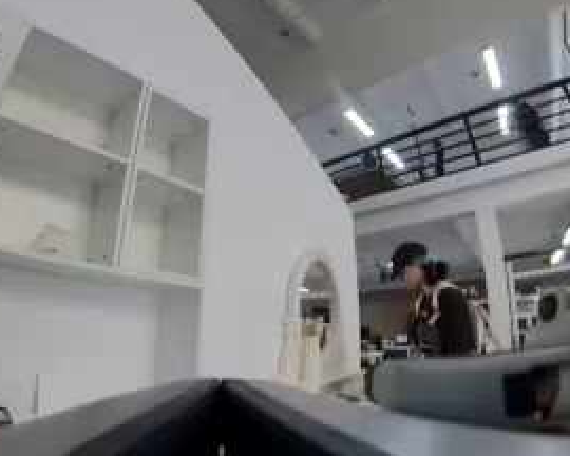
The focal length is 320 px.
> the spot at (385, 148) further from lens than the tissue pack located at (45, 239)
Yes
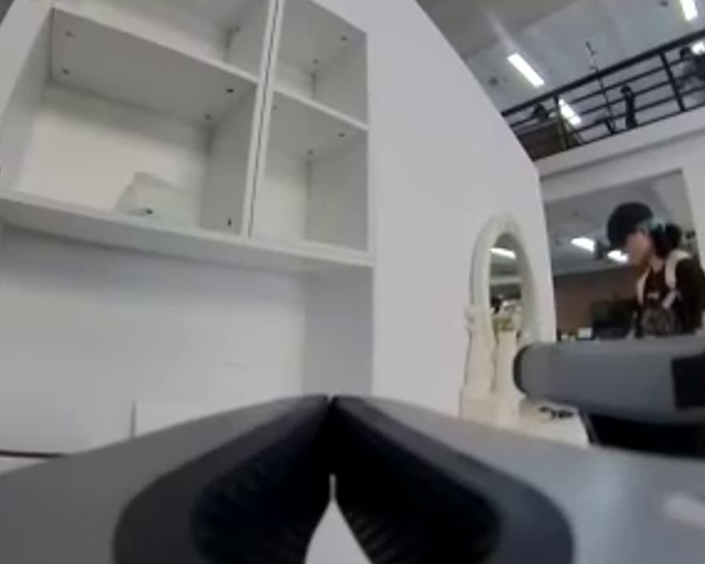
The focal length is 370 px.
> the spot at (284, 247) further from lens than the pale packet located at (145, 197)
Yes
